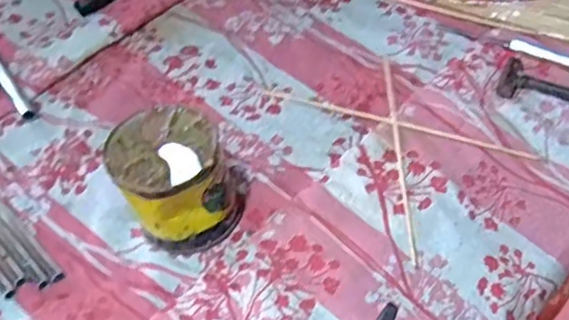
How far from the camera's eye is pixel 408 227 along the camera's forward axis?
438 mm

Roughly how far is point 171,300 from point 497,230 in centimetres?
23.4

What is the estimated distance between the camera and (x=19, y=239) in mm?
479

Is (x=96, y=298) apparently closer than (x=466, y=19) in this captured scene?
Yes

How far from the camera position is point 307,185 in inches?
18.97

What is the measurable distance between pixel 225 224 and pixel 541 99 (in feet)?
0.911

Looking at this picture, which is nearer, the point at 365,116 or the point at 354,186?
the point at 354,186

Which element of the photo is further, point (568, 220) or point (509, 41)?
point (509, 41)

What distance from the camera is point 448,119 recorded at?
49.8 centimetres

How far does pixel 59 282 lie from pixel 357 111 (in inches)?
10.19

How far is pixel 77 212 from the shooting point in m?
0.499

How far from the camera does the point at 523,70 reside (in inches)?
20.45

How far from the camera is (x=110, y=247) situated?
469 mm

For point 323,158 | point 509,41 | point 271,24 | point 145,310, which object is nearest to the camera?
point 145,310

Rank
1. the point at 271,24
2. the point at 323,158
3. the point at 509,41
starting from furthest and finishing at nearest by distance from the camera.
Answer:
the point at 271,24
the point at 509,41
the point at 323,158

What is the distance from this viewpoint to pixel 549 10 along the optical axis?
0.560 m

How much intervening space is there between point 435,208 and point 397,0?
0.252 meters

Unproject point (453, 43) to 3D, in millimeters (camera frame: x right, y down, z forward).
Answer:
(154, -105, 564)

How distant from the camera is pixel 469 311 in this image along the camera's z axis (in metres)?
0.393

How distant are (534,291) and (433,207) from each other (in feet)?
0.309

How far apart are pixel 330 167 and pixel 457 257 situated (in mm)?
126

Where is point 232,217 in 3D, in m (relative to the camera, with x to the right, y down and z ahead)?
(-0.037, 0.043, 0.461)

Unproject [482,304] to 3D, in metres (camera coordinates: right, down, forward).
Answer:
(0.132, 0.096, 0.393)
